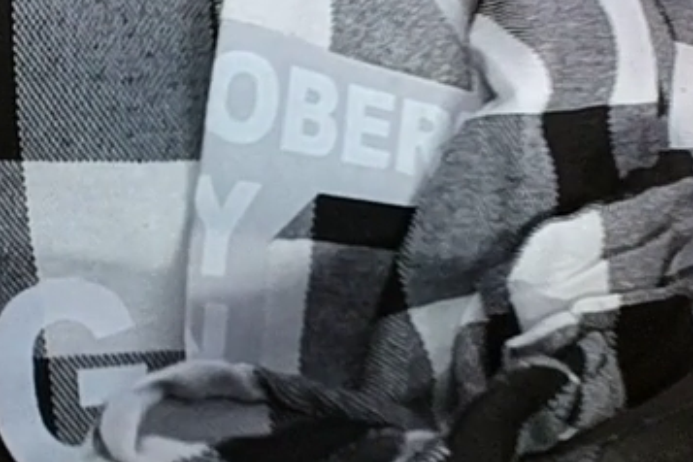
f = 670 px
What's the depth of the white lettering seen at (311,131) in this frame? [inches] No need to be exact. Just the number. 5
